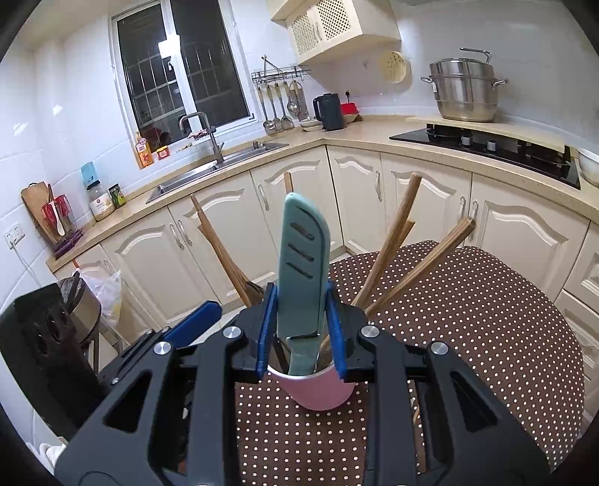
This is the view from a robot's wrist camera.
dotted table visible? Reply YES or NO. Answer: YES.
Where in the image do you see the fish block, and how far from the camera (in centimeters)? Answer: Not in this picture.
